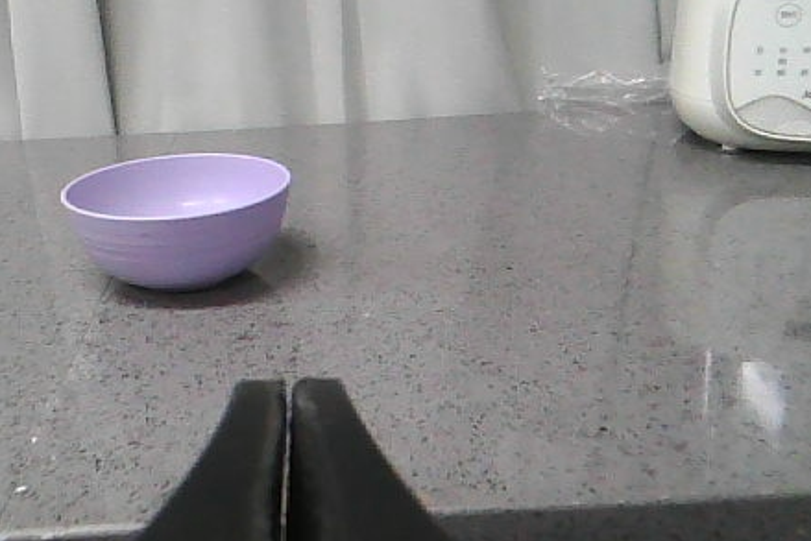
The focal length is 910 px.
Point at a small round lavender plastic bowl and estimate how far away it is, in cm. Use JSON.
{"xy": [167, 220], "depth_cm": 47.1}
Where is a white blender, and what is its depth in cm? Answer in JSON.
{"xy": [778, 34], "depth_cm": 66.5}
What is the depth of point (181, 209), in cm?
59.0
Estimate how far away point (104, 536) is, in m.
0.326
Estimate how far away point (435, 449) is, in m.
0.361
